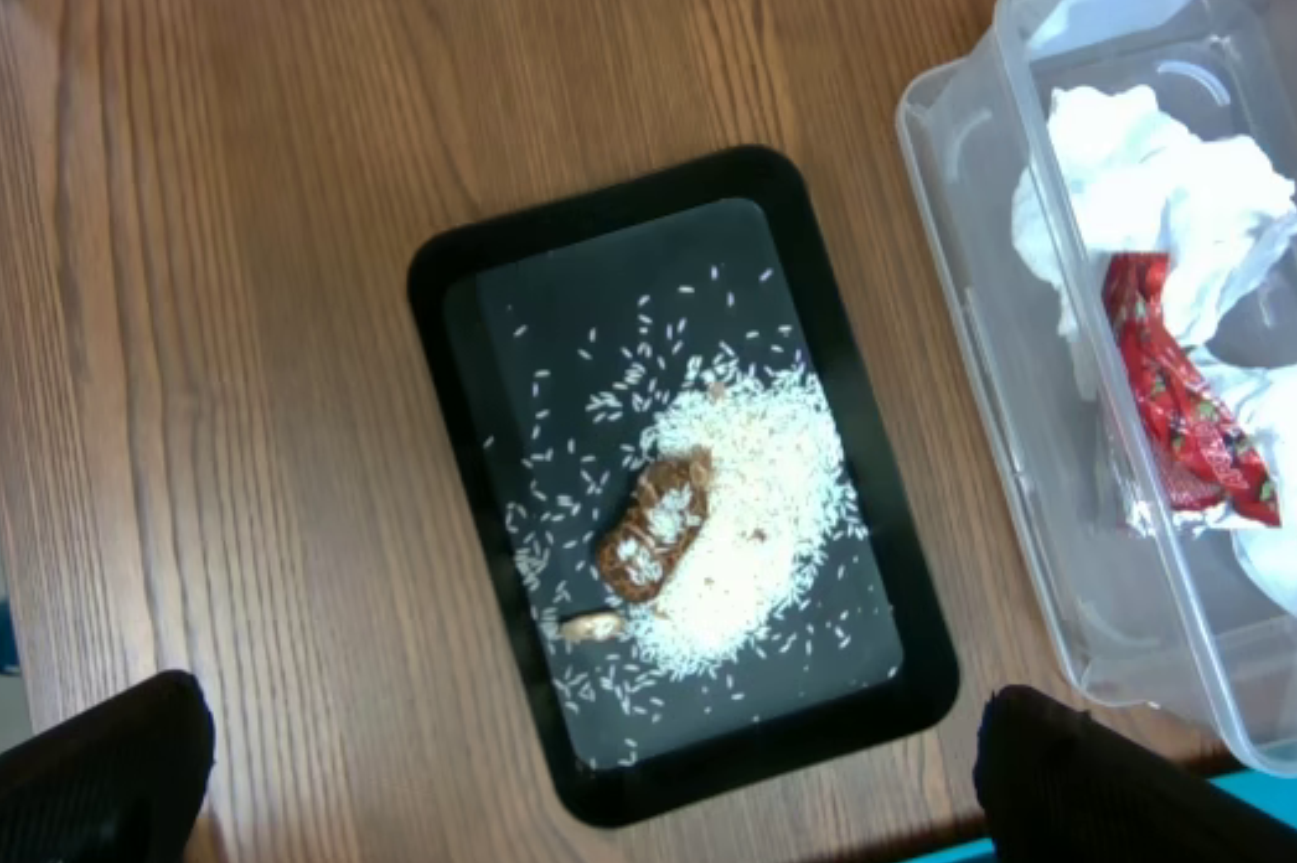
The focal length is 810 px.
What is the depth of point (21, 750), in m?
0.07
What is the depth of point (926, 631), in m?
0.37
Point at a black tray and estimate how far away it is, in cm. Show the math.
Location: (541, 274)
Endpoints: (593, 193), (770, 775)
Size in pixels = √((770 - 593)² + (775 - 193)²) = 608 px
Physical size ≈ 28.7 cm
Depth = focal length × physical size / size in pixels = 810 × 28.7 / 608 = 38.2 cm
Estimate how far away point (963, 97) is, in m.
0.39
